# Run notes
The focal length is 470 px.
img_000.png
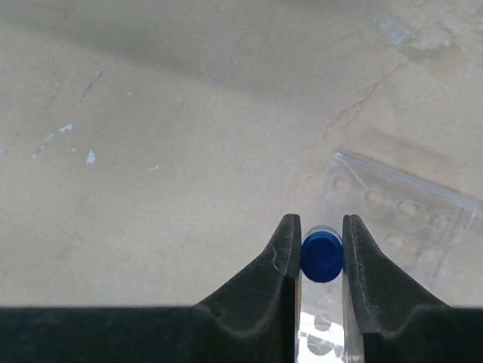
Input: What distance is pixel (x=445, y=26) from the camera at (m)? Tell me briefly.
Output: 0.237 metres from the camera.
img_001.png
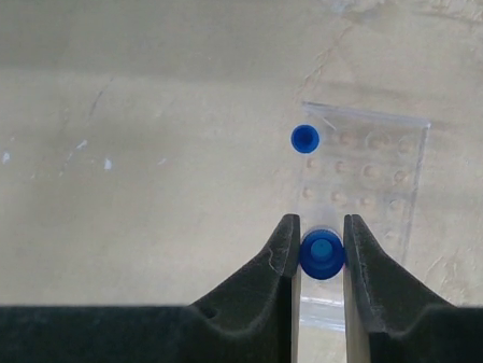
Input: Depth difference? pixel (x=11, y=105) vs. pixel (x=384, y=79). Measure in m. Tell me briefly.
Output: Looks like 0.057 metres.
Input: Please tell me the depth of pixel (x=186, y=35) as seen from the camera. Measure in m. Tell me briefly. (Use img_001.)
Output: Looks like 0.314 metres.
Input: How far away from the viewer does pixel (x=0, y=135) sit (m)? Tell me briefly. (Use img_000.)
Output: I'd estimate 0.297 metres.
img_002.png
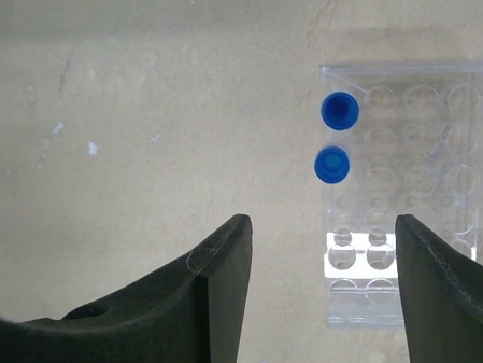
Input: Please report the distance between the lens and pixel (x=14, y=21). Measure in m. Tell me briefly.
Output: 0.272 metres.
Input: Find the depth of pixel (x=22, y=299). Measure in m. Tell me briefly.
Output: Estimated at 0.317 metres.
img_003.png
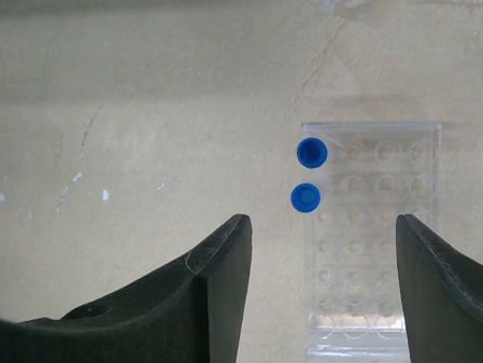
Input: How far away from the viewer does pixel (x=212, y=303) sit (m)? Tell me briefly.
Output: About 0.100 metres from the camera.
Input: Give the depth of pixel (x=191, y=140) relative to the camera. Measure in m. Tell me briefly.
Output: 0.303 metres.
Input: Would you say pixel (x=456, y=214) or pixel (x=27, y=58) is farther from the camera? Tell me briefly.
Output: Farther: pixel (x=27, y=58)
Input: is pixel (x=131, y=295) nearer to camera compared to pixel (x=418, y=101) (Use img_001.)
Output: No.
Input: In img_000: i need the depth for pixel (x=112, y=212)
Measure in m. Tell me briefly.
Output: About 0.286 metres.
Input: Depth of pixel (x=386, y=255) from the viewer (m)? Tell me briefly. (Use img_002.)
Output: I'd say 0.252 metres.
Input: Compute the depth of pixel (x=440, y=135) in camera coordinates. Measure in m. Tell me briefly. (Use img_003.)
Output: I'd estimate 0.266 metres.
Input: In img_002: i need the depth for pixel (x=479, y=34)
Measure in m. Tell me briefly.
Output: Looks like 0.218 metres.
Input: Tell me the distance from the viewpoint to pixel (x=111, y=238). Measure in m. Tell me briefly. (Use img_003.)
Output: Pixel (x=111, y=238) sits about 0.321 metres away.
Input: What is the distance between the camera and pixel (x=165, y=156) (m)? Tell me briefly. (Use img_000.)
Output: About 0.277 metres.
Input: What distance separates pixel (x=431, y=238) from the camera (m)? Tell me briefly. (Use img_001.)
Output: That's 0.290 metres.
